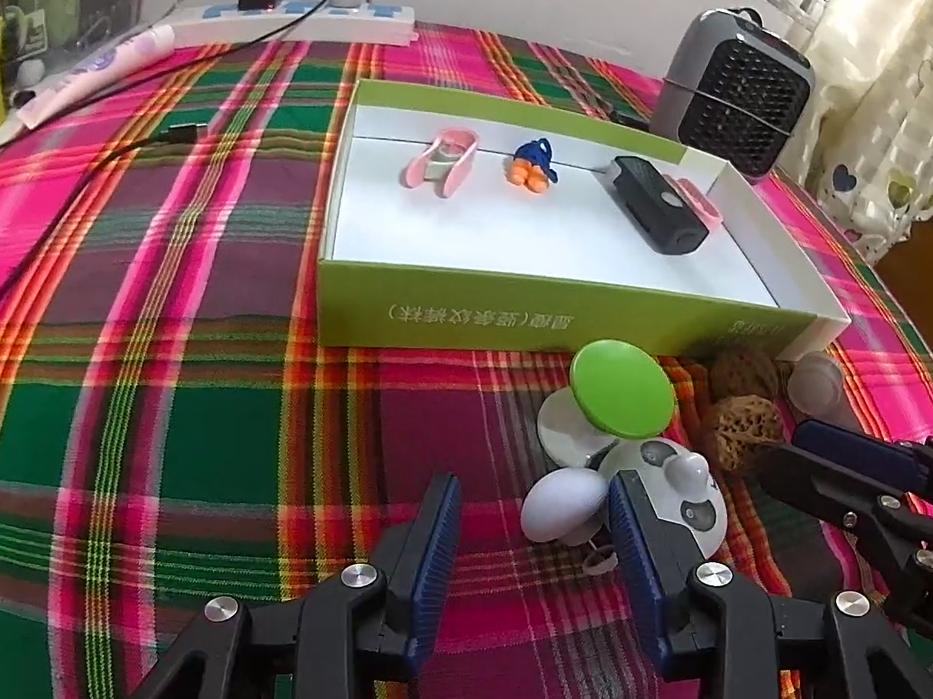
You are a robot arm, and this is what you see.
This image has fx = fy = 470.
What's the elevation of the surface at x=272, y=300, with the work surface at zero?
0.0 centimetres
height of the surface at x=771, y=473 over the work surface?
2.2 centimetres
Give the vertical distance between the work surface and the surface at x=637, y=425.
2.9 centimetres
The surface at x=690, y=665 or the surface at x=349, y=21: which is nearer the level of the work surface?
the surface at x=349, y=21
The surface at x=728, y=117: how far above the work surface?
5.6 centimetres
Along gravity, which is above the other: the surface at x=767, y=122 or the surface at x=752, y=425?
the surface at x=767, y=122
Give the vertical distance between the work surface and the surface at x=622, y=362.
2.9 centimetres
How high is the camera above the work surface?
12.4 centimetres
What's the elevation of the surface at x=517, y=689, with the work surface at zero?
0.0 centimetres
